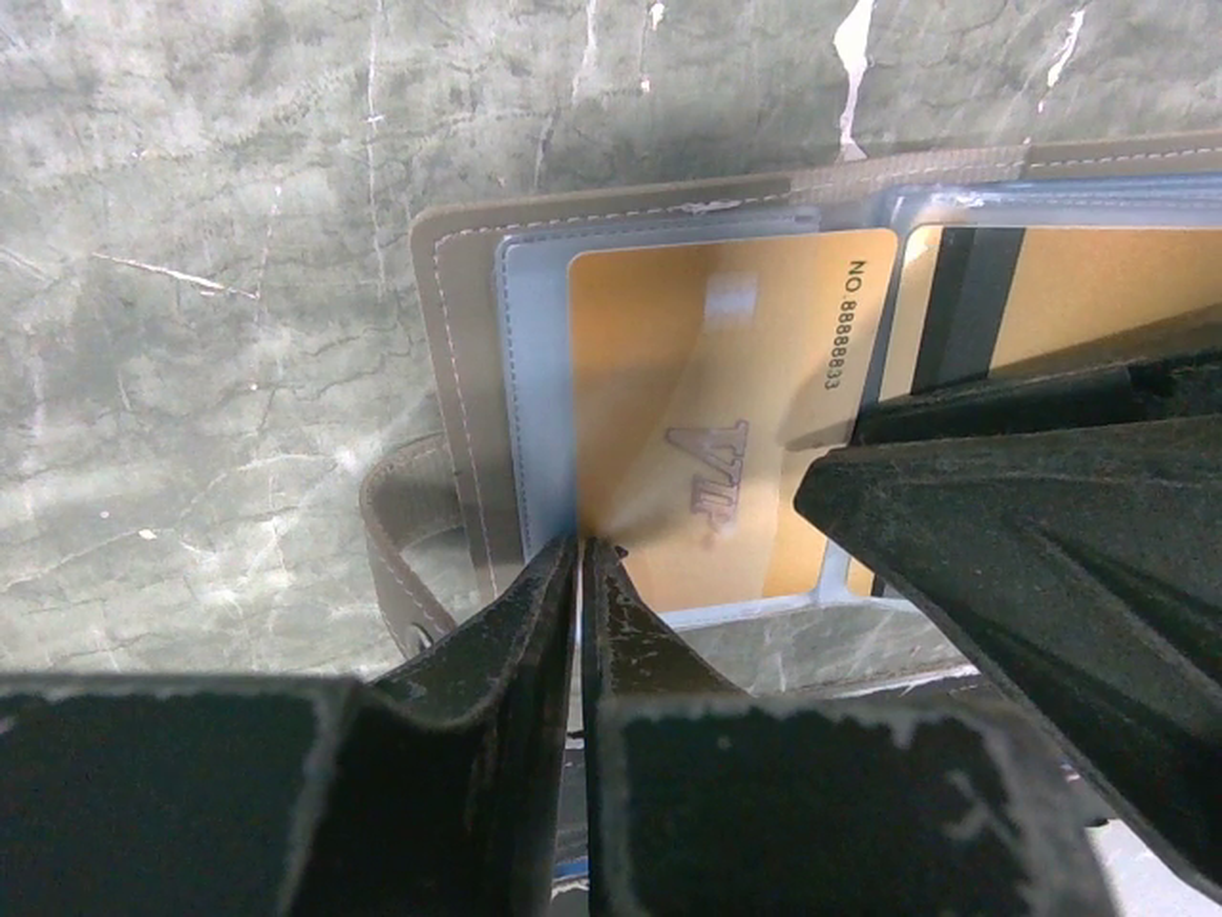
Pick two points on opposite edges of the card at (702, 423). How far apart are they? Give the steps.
Actual size ≈ 5.3 cm
Endpoints: (574, 429), (855, 416)
Size in the image = √((855 - 574)² + (429 - 416)²) = 281 px
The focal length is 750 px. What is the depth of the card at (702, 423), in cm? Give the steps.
Depth = focal length · actual size / size in the image = 750 · 5.3 / 281 = 14.1 cm
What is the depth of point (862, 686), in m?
0.209
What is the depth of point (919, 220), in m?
0.122
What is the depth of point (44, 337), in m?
0.111
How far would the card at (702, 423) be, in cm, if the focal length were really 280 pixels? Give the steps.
Depth = focal length · actual size / size in the image = 280 · 5.3 / 281 = 5.3 cm
